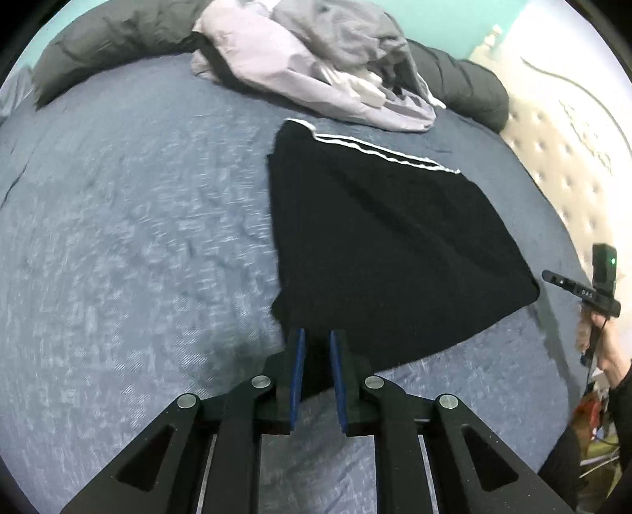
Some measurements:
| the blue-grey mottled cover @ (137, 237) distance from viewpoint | 18 cm. |
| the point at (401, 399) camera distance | 6 cm. |
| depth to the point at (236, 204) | 23 cm. |
